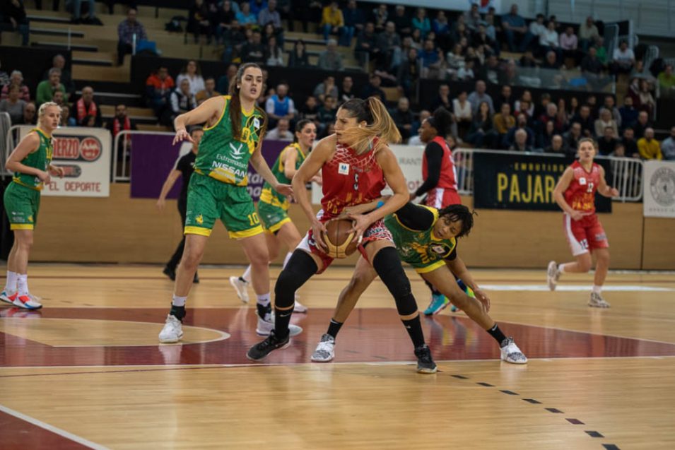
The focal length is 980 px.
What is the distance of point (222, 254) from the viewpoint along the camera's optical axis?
17.4 m

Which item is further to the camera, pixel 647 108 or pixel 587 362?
pixel 647 108

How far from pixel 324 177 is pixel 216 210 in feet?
4.43

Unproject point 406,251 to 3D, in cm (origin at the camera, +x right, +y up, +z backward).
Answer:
(50, -19, -706)

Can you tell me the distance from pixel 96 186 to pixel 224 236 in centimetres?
241

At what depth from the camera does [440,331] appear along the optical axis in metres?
8.99

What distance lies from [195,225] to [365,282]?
1.45m

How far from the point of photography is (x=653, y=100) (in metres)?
24.8

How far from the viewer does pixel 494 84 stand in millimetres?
22453

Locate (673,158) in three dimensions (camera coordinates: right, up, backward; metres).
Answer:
(7.40, 1.47, -21.61)

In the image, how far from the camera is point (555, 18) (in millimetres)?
28047

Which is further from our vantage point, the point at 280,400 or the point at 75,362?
the point at 75,362

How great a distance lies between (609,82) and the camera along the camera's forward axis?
77.9ft

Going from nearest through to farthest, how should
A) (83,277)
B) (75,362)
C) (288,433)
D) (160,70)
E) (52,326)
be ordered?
(288,433) < (75,362) < (52,326) < (83,277) < (160,70)

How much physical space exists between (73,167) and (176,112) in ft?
9.47

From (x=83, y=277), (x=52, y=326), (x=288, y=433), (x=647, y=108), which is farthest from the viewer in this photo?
(x=647, y=108)

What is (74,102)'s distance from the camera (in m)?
17.8

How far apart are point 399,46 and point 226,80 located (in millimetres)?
5717

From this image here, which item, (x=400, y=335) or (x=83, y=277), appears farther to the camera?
(x=83, y=277)

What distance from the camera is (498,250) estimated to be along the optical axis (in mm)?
19141

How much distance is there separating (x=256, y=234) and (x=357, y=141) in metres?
1.63

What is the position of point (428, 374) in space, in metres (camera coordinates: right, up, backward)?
(0.60, -0.98, -6.44)

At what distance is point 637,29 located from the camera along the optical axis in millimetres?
29688
